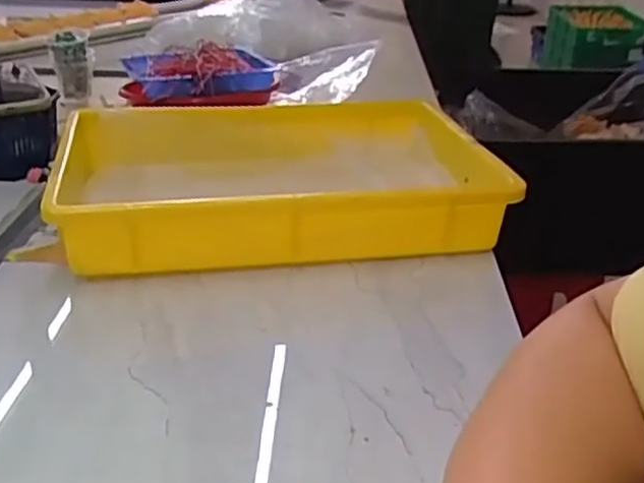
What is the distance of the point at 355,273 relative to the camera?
0.56 metres

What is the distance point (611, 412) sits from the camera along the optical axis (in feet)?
1.02

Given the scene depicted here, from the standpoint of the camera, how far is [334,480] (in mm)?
366

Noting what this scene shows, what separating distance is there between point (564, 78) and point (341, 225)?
103.4cm

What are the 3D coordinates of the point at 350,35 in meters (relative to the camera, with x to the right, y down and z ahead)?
(0.048, -0.361, 1.264)

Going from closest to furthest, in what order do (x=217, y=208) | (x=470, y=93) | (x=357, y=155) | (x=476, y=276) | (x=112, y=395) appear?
(x=112, y=395)
(x=217, y=208)
(x=476, y=276)
(x=357, y=155)
(x=470, y=93)

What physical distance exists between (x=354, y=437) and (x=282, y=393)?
0.05 metres

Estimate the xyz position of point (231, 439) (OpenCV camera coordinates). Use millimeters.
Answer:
(-51, 112, 391)

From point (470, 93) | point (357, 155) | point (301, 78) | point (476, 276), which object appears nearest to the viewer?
point (476, 276)

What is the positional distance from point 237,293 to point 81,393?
0.15 m

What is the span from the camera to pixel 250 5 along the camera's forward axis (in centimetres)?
115.7

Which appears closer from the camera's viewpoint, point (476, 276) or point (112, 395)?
point (112, 395)

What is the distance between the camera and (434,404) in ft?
1.41

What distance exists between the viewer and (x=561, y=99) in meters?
1.42

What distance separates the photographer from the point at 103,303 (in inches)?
20.03

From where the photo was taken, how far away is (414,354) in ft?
1.54

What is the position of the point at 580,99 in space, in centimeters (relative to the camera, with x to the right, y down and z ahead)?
(49.8, -27.4, 141.9)

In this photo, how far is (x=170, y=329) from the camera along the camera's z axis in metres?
0.48

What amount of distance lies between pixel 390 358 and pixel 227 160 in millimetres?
355

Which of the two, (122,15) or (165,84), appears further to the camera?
(122,15)

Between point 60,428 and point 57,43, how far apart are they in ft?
2.26

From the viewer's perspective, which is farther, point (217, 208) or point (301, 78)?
point (301, 78)

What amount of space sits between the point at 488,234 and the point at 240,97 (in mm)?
371
